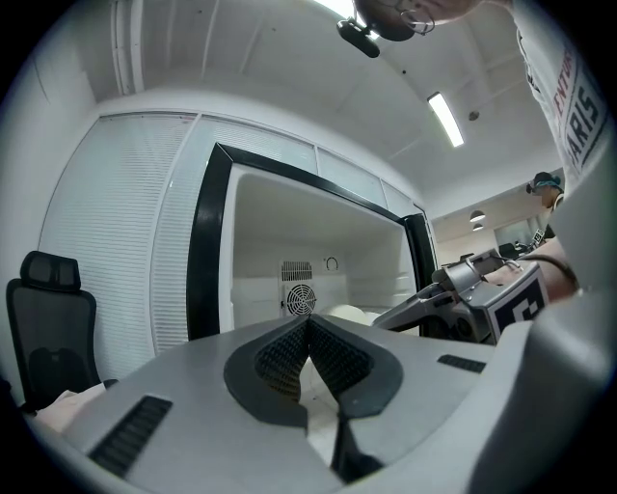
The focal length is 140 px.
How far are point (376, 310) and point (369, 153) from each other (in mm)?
2388

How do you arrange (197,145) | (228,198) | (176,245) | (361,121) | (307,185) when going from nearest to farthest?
(228,198) < (307,185) < (176,245) < (197,145) < (361,121)

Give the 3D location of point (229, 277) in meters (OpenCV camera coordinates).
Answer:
(-0.055, 0.023, 0.094)

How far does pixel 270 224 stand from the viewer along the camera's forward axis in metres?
0.22

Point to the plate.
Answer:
(352, 314)

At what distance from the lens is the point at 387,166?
2185 millimetres

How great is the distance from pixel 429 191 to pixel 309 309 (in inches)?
166.43

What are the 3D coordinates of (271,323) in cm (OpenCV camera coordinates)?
(-2.5, 5.4, 9.0)

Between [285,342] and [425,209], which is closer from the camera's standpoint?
[285,342]

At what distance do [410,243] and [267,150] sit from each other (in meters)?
1.18

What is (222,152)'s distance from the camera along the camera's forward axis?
108mm

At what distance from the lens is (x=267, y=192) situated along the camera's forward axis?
0.15 metres

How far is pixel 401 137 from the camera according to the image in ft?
7.08

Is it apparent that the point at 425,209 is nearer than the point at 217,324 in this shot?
No

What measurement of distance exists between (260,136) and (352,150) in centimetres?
122.7

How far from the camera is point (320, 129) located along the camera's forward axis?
1456mm

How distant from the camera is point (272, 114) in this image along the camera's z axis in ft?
3.76

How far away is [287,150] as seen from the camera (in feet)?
3.67
